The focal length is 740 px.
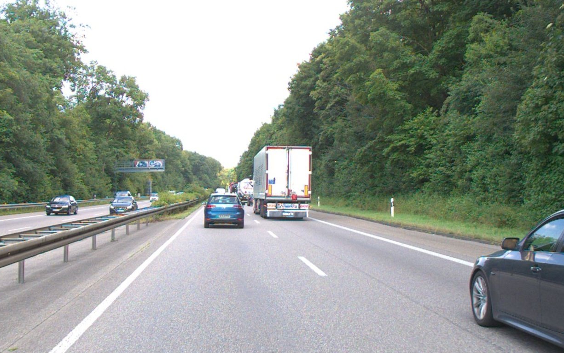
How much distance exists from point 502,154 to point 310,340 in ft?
86.8

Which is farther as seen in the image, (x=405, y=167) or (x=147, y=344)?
(x=405, y=167)

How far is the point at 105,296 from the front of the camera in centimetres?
1072

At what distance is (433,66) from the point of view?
1957 inches

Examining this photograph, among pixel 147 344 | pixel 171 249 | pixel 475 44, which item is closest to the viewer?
pixel 147 344

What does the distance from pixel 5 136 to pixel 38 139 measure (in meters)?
6.73

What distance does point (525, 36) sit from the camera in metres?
31.7

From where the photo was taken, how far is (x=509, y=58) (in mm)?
30767

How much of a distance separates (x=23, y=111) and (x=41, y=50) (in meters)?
14.6

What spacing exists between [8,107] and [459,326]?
6124 cm

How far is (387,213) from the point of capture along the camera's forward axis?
43488 mm

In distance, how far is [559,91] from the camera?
25.7 m

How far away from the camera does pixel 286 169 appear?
1619 inches

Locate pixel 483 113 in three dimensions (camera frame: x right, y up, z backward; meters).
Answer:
(9.33, 2.78, -35.25)

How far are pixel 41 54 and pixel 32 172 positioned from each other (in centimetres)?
1548

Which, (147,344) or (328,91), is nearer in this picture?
(147,344)

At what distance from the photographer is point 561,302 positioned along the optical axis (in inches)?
275

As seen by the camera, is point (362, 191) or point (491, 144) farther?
point (362, 191)

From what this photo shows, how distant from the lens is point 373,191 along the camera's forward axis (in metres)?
59.0

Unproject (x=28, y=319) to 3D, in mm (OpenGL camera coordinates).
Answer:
(-3101, -1665, -8924)

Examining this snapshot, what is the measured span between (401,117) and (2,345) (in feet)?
138

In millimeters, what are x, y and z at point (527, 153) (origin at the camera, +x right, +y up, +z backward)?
(9371, 823, -29055)

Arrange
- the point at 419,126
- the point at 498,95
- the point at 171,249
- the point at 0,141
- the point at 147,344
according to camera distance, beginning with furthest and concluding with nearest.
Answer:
1. the point at 0,141
2. the point at 419,126
3. the point at 498,95
4. the point at 171,249
5. the point at 147,344
